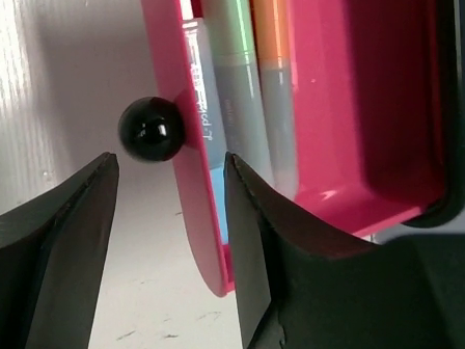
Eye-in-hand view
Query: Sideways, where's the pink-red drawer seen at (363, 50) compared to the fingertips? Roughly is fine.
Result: The sideways correction needed to align the end effector with the pink-red drawer seen at (363, 50) is 4 inches to the right.
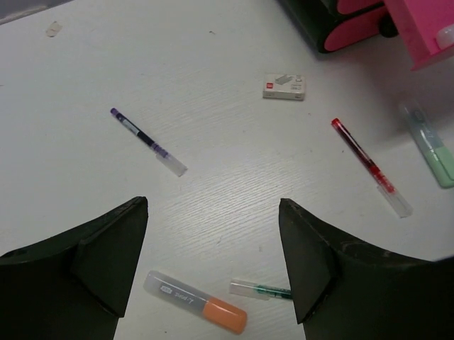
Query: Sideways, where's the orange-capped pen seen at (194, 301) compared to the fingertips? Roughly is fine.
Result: The sideways correction needed to align the end effector with the orange-capped pen seen at (194, 301) is 1 inch to the left.
